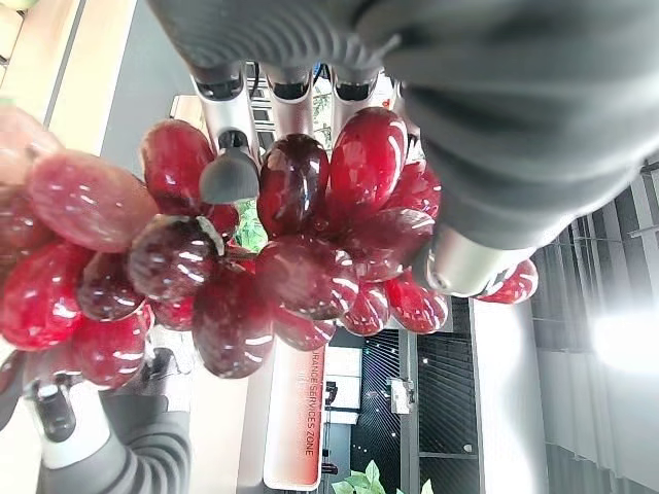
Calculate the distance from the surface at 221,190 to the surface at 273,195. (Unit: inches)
0.6 inches

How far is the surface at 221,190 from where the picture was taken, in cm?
10.5 centimetres

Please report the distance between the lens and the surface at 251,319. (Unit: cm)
10.2 centimetres

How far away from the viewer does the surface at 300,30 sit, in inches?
2.6 inches

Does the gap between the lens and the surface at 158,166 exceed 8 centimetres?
yes

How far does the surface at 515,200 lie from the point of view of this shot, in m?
0.060 metres

